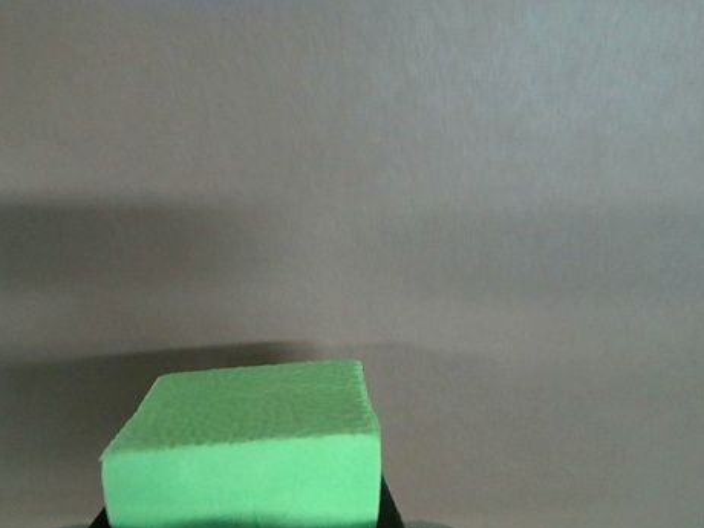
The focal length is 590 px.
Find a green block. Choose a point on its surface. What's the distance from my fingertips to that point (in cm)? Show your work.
Where the fingertips would meet: pixel (257, 485), depth ≈ 16.4 cm
Green block: pixel (242, 473), depth ≈ 11.4 cm
Ahead = object depth − fingertip depth = 11.4 − 16.4 = -5.0 cm
Right of the fingertips ≈ 0.0 cm
Down from the fingertips ≈ -2.1 cm
Total distance = √(ahead² + right² + down²) = √((-5.0)² + 0.0² + (-2.1)²) = 5.4 cm
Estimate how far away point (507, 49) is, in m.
0.191
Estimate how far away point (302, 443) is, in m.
0.113
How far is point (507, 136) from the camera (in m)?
0.197
